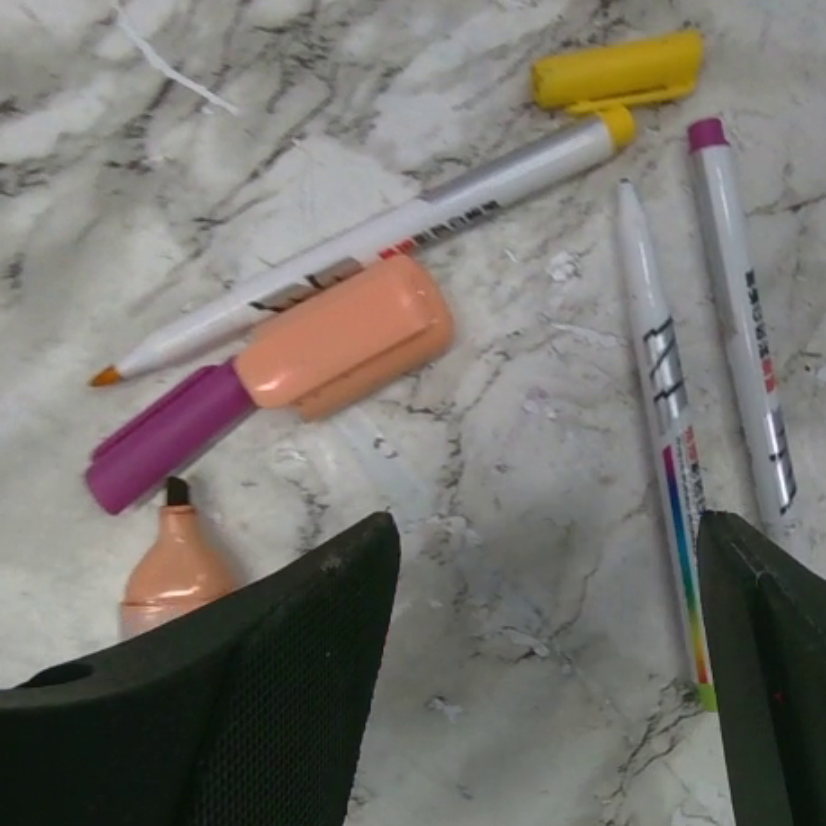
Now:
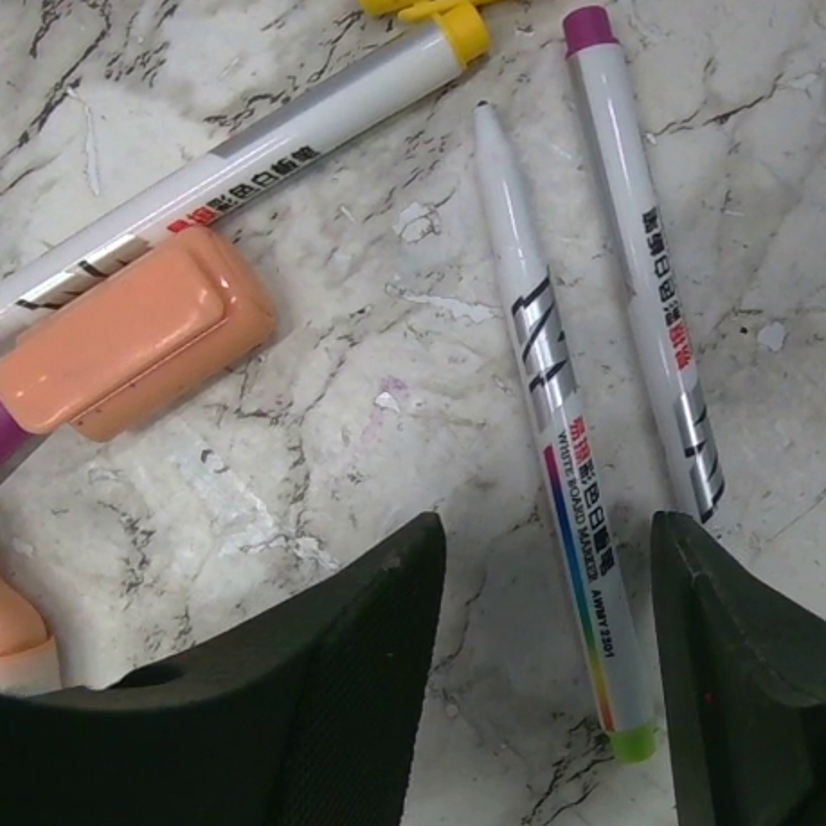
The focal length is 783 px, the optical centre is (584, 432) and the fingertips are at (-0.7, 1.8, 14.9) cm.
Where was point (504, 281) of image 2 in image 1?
[636, 317]
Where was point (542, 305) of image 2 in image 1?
[667, 336]
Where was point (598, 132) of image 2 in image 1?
[714, 209]
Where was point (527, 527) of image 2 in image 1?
[637, 516]
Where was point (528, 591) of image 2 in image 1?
[635, 568]
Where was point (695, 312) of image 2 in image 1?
[772, 352]
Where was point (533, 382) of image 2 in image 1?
[657, 396]
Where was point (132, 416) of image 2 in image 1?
[334, 403]
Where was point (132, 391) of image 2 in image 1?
[344, 381]
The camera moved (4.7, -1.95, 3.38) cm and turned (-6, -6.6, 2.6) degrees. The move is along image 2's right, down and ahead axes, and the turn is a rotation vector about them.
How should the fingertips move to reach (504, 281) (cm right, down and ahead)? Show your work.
In image 1: (636, 317)
Lens distortion: small
With the camera's turn undone = (636, 317) rotated by (6, 6.6, -2.6) degrees = (722, 225)
Disparity in x = 722 - 504 = 218 px
Pixels from centre = 722 - 584 = 138 px
Depth = (focal length * move right - pixels from centre * move ahead) / disparity = (783 * 4.7 - 138 * 3.38) / 218 = (3680.1 - 466.44) / 218 = 3213.66 / 218 = 14.7 cm
Right of the camera = (x - centre x) * depth / focal length = (504 - 584) * 14.7 / 783 = -1.5 cm
Down from the camera = (y - centre y) * depth / focal length = (281 - 432) * 14.7 / 783 = -2.8 cm
From the fingertips = (right, down, depth) - fingertips = (-1.5, -2.8, 14.7) - (-0.7, 1.8, 14.9) = (-0.8, -4.6, -0.2) cm
If I closed now, would that point be between the fingertips? no
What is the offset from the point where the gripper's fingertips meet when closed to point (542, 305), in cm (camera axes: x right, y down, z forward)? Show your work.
In image 1: (667, 336)
Lens distortion: small
With the camera's turn undone = (667, 336) rotated by (6, 6.6, -2.6) degrees = (756, 243)
Disparity in x = 756 - 542 = 214 px
Pixels from centre = 756 - 584 = 172 px
Depth = (focal length * move right - pixels from centre * move ahead) / disparity = (783 * 4.7 - 172 * 3.38) / 214 = (3680.1 - 581.36) / 214 = 3098.74 / 214 = 14.5 cm
Right of the camera = (x - centre x) * depth / focal length = (542 - 584) * 14.5 / 783 = -0.8 cm
Down from the camera = (y - centre y) * depth / focal length = (305 - 432) * 14.5 / 783 = -2.4 cm
From the fingertips = (right, down, depth) - fingertips = (-0.8, -2.4, 14.5) - (-0.7, 1.8, 14.9) = (-0.1, -4.2, -0.4) cm
If I closed now, would that point be between the fingertips? no
